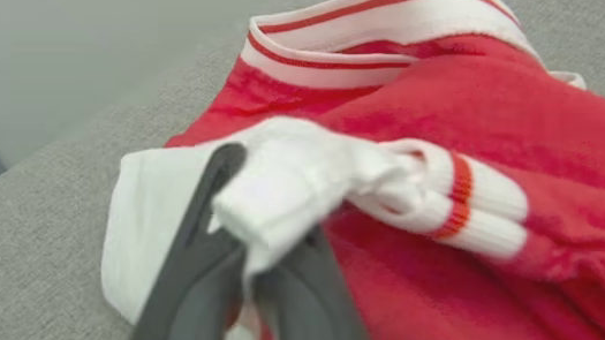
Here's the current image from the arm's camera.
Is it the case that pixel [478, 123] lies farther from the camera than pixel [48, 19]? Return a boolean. False
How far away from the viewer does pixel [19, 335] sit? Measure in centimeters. About 17.1 cm
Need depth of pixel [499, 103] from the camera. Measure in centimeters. About 16.1 cm
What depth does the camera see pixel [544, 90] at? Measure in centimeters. About 15.9 cm
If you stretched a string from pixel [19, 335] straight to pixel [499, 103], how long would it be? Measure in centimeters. About 16.1 cm
